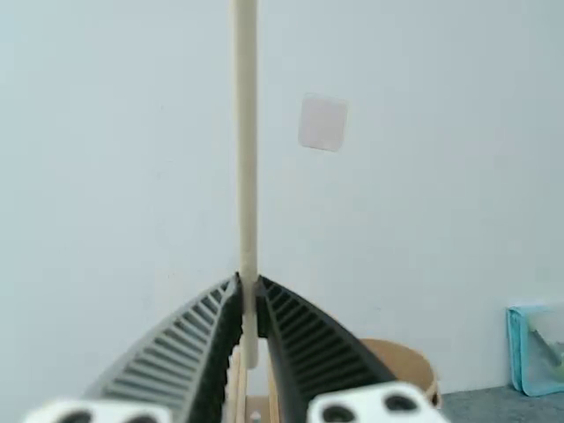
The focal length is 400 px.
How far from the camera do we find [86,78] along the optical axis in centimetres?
39.0

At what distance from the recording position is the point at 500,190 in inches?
20.90

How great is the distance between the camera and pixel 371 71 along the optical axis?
1.537 feet

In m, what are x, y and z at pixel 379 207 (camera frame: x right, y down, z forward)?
(0.123, -0.007, 0.497)

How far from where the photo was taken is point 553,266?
22.57 inches

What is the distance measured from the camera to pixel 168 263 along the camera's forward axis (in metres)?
0.438

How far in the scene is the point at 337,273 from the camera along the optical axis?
0.498 meters

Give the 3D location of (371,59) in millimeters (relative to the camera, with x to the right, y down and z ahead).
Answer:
(106, -179, 466)

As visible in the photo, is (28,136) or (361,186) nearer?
(28,136)

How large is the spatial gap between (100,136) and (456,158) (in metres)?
0.418

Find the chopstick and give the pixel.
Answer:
(245, 132)

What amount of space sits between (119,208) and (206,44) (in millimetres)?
194

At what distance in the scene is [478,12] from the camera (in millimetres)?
484

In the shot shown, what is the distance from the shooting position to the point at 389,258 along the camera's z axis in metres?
0.512

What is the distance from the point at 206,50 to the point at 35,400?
409mm

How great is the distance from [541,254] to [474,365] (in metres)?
0.183
